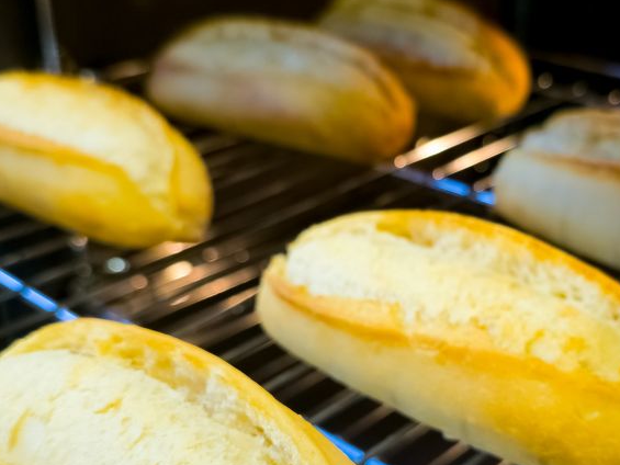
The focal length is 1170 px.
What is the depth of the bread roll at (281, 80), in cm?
45.5
